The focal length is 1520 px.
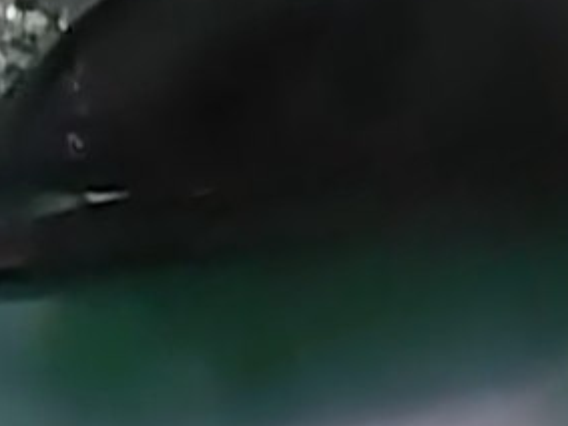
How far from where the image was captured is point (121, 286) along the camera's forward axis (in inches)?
20.08

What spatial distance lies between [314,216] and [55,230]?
3.61 inches

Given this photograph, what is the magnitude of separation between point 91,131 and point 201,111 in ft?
0.120

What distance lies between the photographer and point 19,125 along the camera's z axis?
0.488 meters

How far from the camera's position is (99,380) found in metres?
0.513

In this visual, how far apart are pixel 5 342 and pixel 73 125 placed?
7.9cm

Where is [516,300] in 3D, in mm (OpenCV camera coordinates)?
(81, 31, 528)

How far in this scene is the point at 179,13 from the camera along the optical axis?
1.532ft

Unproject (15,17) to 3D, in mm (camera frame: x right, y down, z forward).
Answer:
(-105, -77, 599)

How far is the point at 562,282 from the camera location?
0.531 meters

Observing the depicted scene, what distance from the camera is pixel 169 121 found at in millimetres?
490

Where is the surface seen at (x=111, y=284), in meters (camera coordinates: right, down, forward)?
(-0.058, 0.024, 0.512)

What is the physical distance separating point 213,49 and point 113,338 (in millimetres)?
106

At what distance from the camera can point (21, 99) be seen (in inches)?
18.85

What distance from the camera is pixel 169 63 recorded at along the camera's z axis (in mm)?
476

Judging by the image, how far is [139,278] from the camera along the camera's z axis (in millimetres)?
509
